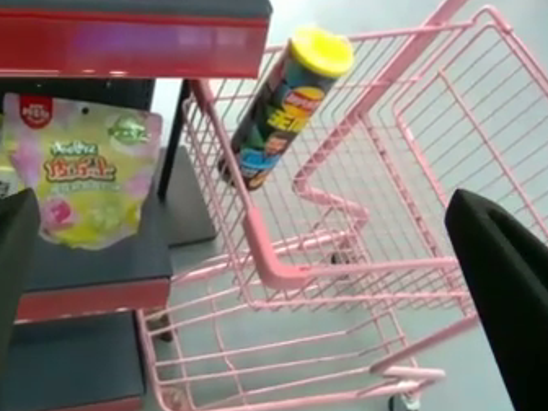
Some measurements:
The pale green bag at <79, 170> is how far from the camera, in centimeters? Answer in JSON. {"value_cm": 58.1}
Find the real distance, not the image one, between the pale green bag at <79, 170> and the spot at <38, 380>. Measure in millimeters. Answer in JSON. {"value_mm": 533}
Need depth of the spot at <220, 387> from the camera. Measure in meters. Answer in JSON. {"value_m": 1.111}
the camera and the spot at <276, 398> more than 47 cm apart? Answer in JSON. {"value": true}
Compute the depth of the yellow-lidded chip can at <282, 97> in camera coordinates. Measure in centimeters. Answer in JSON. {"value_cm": 57.5}
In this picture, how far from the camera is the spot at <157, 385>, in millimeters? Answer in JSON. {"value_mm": 976}
